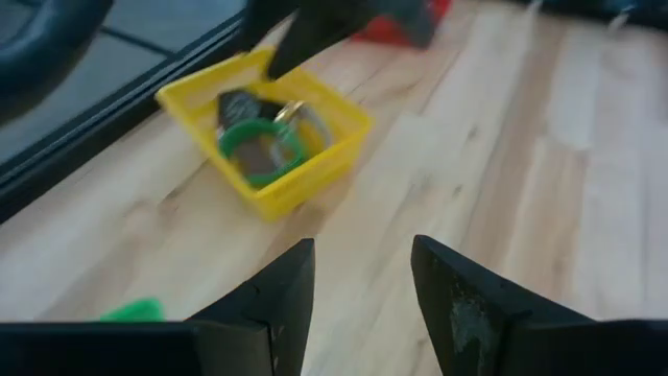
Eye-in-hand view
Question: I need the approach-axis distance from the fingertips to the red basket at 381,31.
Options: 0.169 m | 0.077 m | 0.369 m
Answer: 0.369 m

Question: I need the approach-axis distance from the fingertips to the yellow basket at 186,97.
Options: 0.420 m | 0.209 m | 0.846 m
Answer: 0.209 m

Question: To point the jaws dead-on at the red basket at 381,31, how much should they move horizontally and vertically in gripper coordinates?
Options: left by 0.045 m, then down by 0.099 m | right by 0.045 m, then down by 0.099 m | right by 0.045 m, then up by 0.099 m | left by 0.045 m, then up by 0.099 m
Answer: right by 0.045 m, then up by 0.099 m

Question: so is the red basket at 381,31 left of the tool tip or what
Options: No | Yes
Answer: No

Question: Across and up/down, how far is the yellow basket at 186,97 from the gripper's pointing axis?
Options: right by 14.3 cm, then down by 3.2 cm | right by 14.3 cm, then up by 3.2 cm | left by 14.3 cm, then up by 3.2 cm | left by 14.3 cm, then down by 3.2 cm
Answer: left by 14.3 cm, then up by 3.2 cm

